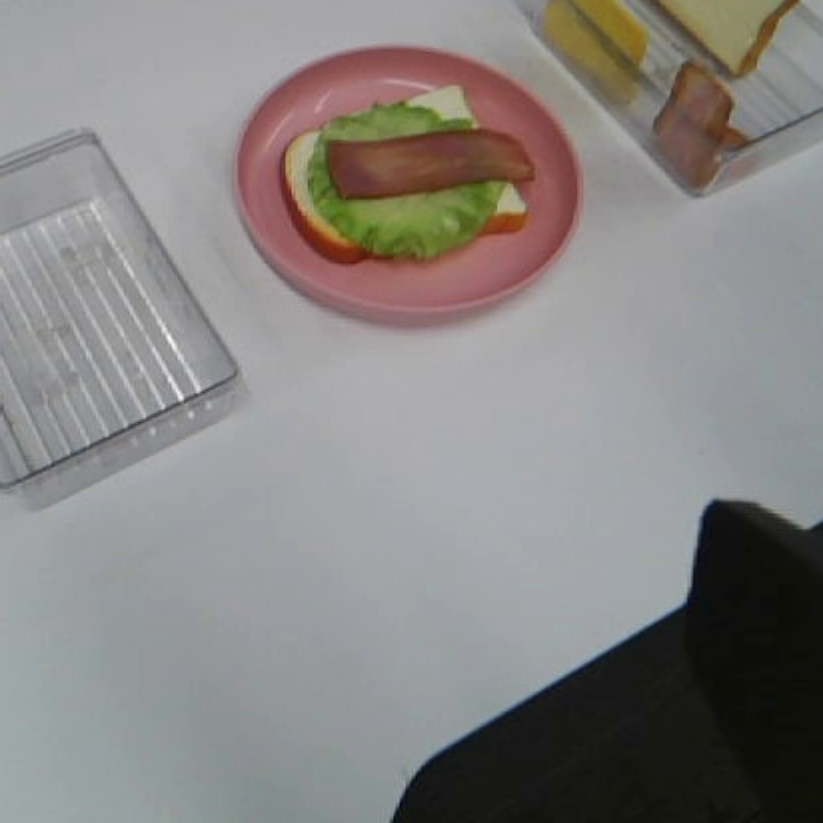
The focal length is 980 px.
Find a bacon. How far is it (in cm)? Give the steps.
Position in the image: (450, 158)
Endpoints: (331, 171), (526, 155)
Span in pixels = sqrt((526 - 331)**2 + (171 - 155)**2) = 196 px
True span ~ 12.0 cm
Distance from the camera = focal length * true span / span in pixels = 980 * 12.0 / 196 = 60.0 cm
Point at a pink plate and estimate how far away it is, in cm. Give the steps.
Position in the image: (388, 290)
Endpoints: (236, 185), (580, 185)
Span in pixels = 580 - 236 = 344 px
True span ~ 20.7 cm
Distance from the camera = focal length * true span / span in pixels = 980 * 20.7 / 344 = 59.0 cm
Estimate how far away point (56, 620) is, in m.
0.486
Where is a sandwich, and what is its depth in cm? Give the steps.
Position in the image: (398, 180)
Endpoints: (293, 216), (519, 145)
Span in pixels = sqrt((519 - 293)**2 + (216 - 145)**2) = 237 px
True span ~ 14.6 cm
Distance from the camera = focal length * true span / span in pixels = 980 * 14.6 / 237 = 60.4 cm
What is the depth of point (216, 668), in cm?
47.5
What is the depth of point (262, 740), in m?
0.460
